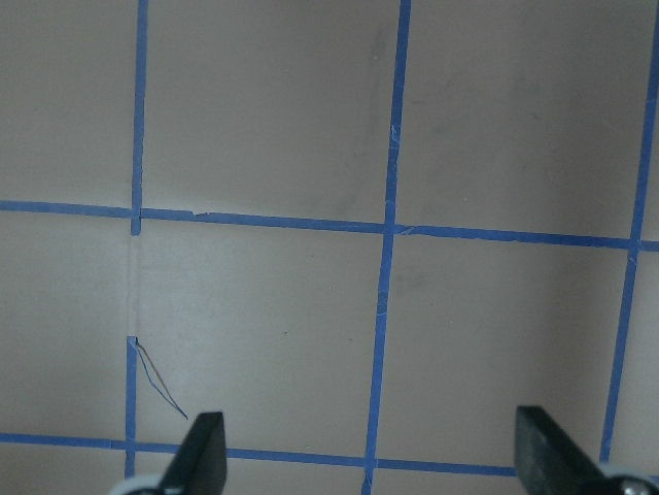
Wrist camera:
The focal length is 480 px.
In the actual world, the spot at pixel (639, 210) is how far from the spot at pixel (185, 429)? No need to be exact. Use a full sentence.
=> The spot at pixel (185, 429) lies at a distance from the spot at pixel (639, 210) of about 50 cm.
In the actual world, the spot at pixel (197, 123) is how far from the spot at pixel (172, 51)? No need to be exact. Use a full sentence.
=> The spot at pixel (172, 51) lies at a distance from the spot at pixel (197, 123) of about 7 cm.
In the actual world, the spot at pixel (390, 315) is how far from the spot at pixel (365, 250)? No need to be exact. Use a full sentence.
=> The spot at pixel (365, 250) lies at a distance from the spot at pixel (390, 315) of about 7 cm.
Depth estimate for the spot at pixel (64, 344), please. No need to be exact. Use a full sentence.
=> Along the camera's viewing axis, the spot at pixel (64, 344) is 48 cm out.
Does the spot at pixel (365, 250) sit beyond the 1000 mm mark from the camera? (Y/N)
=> N
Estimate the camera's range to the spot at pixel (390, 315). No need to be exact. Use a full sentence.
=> From the lens, the spot at pixel (390, 315) is about 47 cm away.
